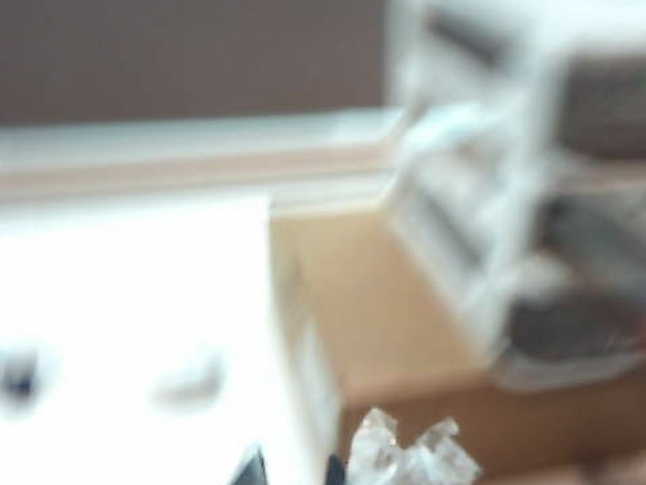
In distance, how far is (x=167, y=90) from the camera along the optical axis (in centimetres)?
64.3

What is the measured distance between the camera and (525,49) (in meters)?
0.211

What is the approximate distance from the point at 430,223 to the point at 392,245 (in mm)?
42

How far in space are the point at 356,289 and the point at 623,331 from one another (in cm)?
12.9

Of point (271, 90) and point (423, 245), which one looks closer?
point (423, 245)

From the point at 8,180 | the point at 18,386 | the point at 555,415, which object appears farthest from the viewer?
the point at 8,180

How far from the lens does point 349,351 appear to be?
277 mm

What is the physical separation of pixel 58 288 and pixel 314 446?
23.6 centimetres

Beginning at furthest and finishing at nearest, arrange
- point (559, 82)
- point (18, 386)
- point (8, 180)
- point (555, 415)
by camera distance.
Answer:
point (8, 180)
point (18, 386)
point (555, 415)
point (559, 82)

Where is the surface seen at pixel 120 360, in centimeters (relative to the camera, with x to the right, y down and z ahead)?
(-12.6, 7.4, 39.1)

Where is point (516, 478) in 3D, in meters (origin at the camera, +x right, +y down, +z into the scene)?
(0.104, 0.127, 0.324)

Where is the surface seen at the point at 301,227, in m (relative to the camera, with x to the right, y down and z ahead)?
(-0.013, -0.009, 0.367)

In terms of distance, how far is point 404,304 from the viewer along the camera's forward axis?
1.010 ft

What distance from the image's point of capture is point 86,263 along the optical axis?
0.479 metres

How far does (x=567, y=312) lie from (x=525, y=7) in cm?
12.9

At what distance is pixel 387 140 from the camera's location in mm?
714

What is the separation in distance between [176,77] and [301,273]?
1.278ft

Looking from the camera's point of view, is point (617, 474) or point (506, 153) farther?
point (617, 474)

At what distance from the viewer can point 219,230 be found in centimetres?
52.8

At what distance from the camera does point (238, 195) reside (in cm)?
58.2

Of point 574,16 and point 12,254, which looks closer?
point 574,16

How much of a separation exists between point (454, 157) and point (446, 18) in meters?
0.063

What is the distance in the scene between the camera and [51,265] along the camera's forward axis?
1.560 ft
